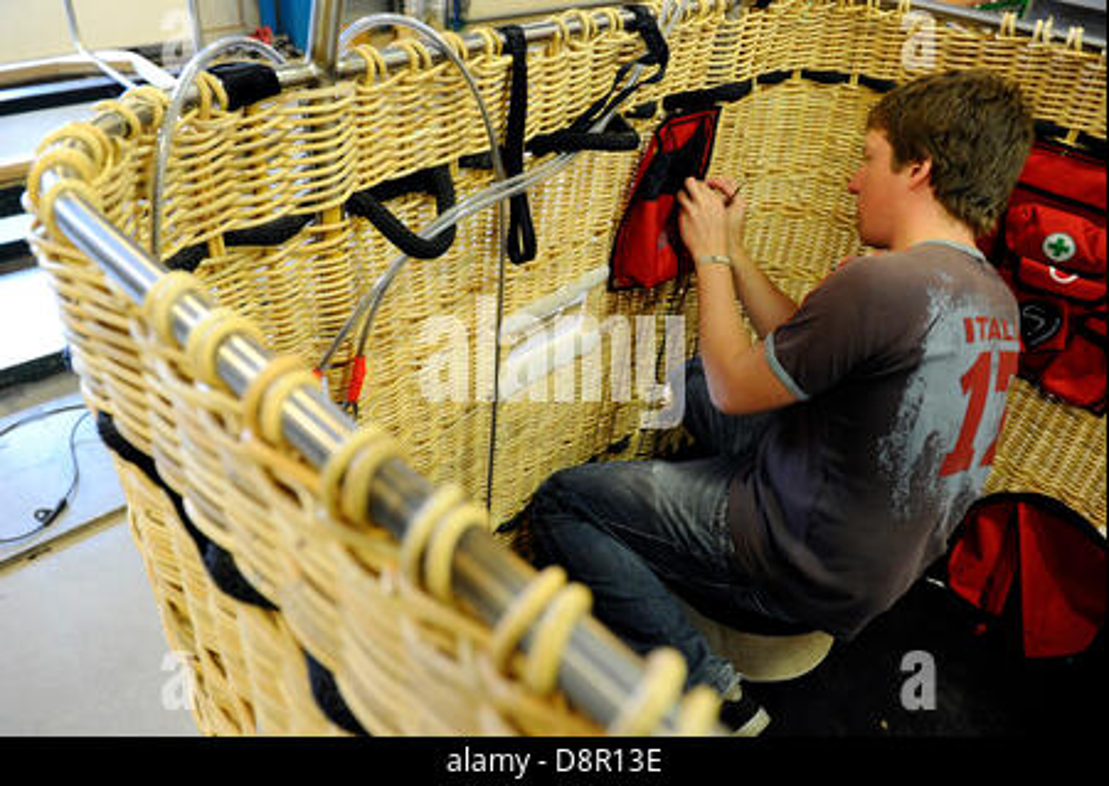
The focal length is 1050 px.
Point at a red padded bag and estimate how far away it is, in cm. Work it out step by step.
Location: (659, 200)
Endpoints: (632, 287), (693, 112)
Apparent size = √((693 − 632)² + (287 − 112)²) = 185 px
Real size ≈ 34.7 cm
Distance = focal length × real size / apparent size = 1050 × 34.7 / 185 = 196.9 cm
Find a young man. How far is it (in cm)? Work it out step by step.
Location: (819, 402)
Endpoints: (646, 649), (1016, 92)
Apparent size = √((1016 − 646)² + (649 − 92)²) = 669 px
Real size ≈ 107.0 cm
Distance = focal length × real size / apparent size = 1050 × 107.0 / 669 = 167.9 cm
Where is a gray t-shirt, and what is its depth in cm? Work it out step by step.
Location: (873, 429)
Endpoints: (794, 617), (957, 247)
Apparent size = √((957 − 794)² + (617 − 247)²) = 404 px
Real size ≈ 62.5 cm
Distance = focal length × real size / apparent size = 1050 × 62.5 / 404 = 162.4 cm
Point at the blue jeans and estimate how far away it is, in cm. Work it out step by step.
Location: (656, 535)
Endpoints: (641, 651), (691, 360)
Apparent size = √((691 − 641)² + (651 − 360)²) = 295 px
Real size ≈ 52.2 cm
Distance = focal length × real size / apparent size = 1050 × 52.2 / 295 = 185.8 cm
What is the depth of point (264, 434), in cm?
94.9
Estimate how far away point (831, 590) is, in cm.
170.0
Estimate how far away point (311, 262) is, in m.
1.518
